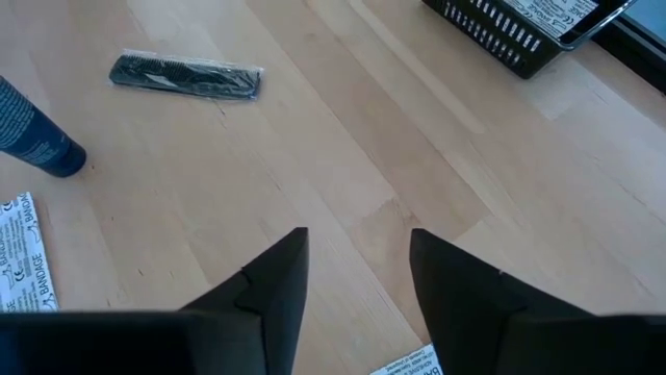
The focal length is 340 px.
Input: Lateral offset direction of the dark blue tube relative to the TCP: left or right?
Output: Easy: left.
Input: tcp to the dark blue tube along the approach axis, how far
Output: Roughly 11.4 cm.
